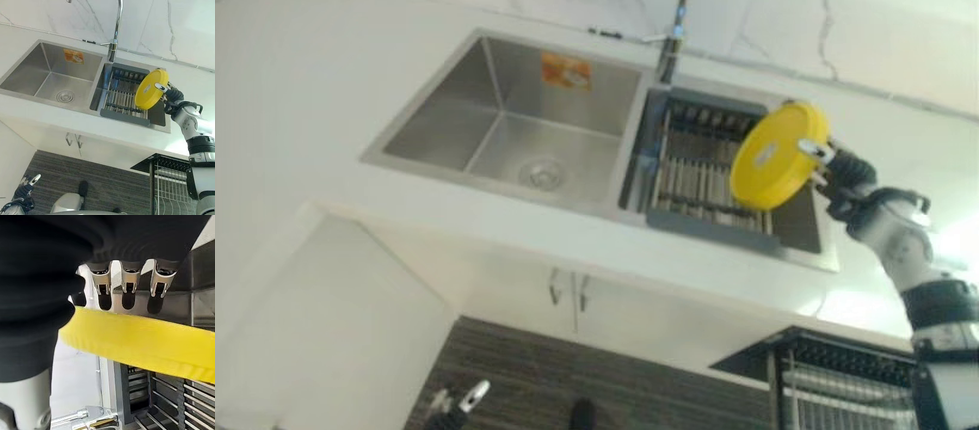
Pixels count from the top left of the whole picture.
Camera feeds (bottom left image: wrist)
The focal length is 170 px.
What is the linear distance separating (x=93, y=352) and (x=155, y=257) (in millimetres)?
75

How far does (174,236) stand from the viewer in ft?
0.25

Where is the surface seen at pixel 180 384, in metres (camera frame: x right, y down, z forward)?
(0.142, 0.122, 0.331)

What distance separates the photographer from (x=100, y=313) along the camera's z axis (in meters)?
0.13

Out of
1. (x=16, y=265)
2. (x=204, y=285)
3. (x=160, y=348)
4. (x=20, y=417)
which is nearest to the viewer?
(x=16, y=265)

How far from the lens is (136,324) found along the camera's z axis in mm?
114

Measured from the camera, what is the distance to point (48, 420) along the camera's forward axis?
78 mm

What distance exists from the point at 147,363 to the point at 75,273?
8.0 cm

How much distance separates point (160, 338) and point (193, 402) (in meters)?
0.28

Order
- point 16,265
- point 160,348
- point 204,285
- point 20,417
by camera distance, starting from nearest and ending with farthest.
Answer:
1. point 16,265
2. point 20,417
3. point 160,348
4. point 204,285

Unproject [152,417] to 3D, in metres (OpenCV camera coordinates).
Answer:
(0.102, 0.213, 0.378)

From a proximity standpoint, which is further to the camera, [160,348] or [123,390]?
[123,390]

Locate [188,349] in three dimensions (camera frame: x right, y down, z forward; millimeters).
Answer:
(51, 17, 107)

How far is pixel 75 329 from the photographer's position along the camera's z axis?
0.13 metres

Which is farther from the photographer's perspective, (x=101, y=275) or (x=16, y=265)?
(x=101, y=275)

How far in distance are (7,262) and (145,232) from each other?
2.08 inches

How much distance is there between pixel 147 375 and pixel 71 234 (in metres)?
0.38

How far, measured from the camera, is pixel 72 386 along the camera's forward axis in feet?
1.68

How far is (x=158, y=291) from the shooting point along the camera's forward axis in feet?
0.48

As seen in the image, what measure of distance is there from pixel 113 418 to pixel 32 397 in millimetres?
432

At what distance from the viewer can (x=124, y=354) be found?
0.389 ft

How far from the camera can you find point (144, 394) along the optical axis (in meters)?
0.39

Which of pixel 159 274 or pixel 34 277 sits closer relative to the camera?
pixel 34 277
